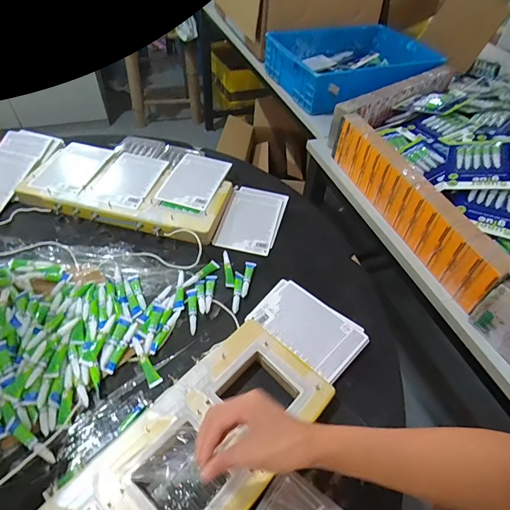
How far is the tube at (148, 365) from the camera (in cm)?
54.2
